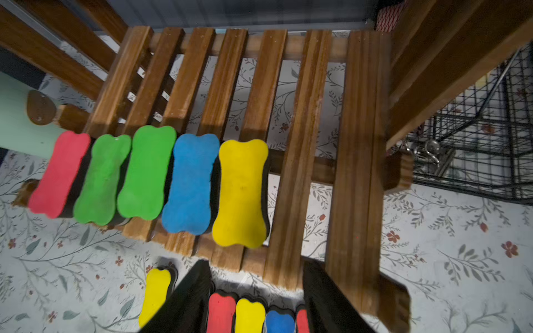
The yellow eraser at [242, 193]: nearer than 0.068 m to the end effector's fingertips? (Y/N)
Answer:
Y
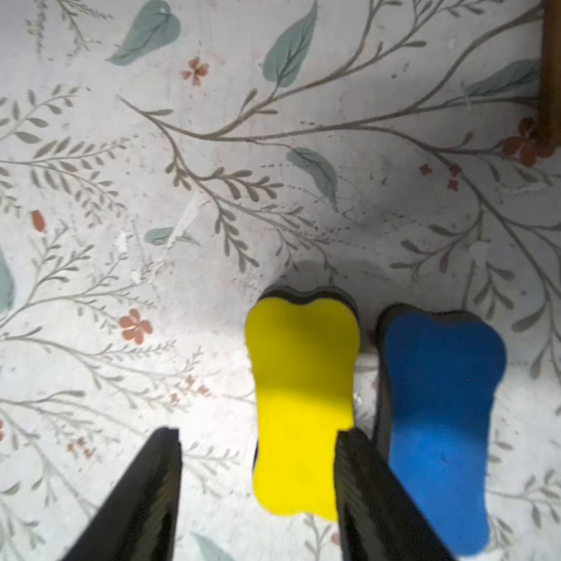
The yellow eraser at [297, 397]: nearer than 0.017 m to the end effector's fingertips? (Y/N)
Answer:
N
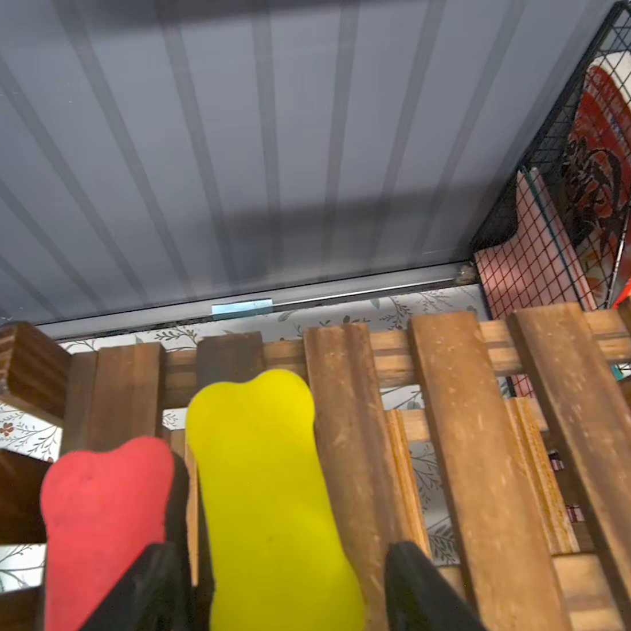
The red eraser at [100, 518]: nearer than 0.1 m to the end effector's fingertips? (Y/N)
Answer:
Y
